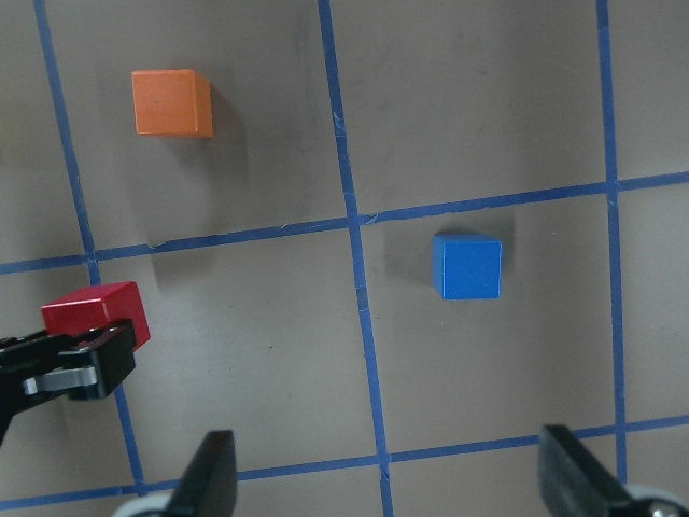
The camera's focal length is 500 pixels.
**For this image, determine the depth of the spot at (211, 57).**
About 0.435 meters

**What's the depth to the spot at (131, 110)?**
About 0.442 meters

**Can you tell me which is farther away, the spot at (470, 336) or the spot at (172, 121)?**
The spot at (470, 336)

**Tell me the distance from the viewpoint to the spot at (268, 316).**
About 0.474 meters

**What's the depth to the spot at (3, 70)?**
About 0.436 meters

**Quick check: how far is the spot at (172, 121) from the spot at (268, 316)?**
About 0.191 meters

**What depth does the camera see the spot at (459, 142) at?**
About 0.447 meters

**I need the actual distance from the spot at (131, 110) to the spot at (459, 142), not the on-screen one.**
About 0.292 meters

